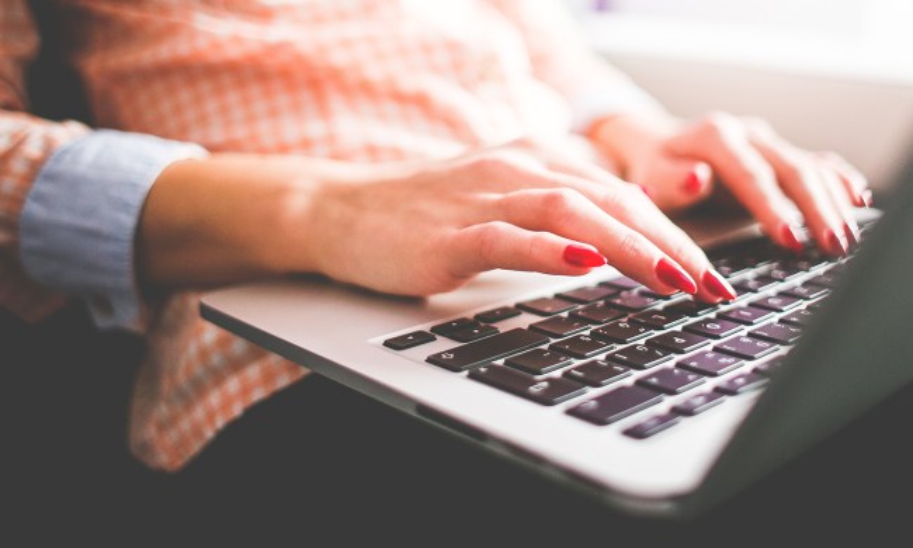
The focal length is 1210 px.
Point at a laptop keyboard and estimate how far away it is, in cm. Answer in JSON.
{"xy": [641, 342], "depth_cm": 49.6}
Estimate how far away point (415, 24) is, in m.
0.709
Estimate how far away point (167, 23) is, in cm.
65.6
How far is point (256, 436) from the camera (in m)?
0.599
